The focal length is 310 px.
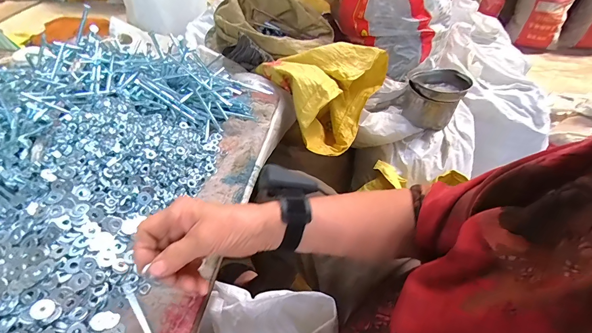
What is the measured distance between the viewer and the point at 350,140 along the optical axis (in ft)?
2.416

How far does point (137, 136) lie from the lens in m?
0.483

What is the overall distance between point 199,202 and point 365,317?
23.1cm

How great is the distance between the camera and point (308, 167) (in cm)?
88.3

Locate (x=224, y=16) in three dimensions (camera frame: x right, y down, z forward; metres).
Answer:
(-0.182, -0.384, 0.803)

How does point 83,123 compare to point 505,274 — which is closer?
point 505,274

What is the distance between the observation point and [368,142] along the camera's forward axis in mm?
784

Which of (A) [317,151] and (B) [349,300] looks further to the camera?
(A) [317,151]

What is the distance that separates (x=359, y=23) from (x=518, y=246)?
78.4cm

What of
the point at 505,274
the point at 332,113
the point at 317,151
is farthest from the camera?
the point at 332,113

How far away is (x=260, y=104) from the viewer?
2.075 ft

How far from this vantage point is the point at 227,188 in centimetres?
48.7

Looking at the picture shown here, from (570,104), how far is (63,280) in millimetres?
1970

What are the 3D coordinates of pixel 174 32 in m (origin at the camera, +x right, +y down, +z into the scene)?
(-0.479, -0.530, 1.236)

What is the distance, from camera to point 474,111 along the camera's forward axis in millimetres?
969

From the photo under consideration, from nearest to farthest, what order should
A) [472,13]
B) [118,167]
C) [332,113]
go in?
[118,167] → [332,113] → [472,13]

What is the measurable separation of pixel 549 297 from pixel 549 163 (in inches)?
3.91

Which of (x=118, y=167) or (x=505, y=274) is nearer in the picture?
(x=505, y=274)

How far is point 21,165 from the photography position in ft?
1.427

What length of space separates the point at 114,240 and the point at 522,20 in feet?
8.667

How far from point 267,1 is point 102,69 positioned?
443 mm

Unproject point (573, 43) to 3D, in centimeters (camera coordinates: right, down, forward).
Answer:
(183.3, -81.4, 207.3)

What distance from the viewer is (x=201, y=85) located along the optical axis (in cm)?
59.3
